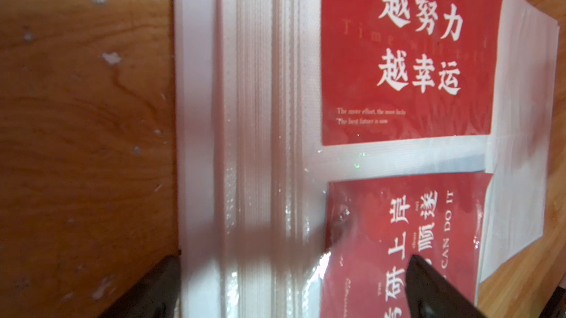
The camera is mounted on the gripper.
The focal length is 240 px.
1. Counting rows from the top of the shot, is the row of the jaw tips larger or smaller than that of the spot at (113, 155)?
larger
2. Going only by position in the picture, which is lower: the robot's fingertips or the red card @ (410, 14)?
the robot's fingertips
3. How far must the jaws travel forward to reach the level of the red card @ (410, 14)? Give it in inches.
2.9 inches
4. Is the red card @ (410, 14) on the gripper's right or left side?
right
